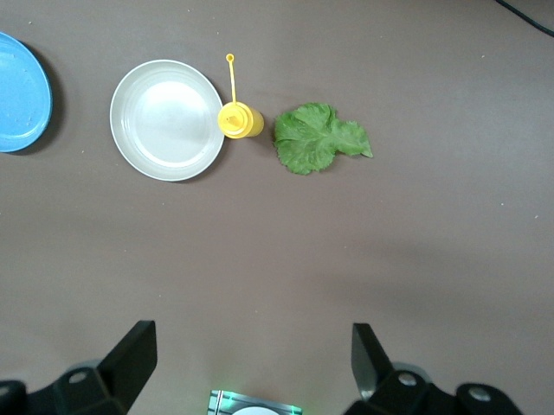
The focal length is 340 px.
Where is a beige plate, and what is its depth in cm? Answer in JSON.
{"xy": [167, 118], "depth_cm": 57.9}
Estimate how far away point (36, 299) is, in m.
0.674
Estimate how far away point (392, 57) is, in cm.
54.4
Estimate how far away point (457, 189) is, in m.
0.582
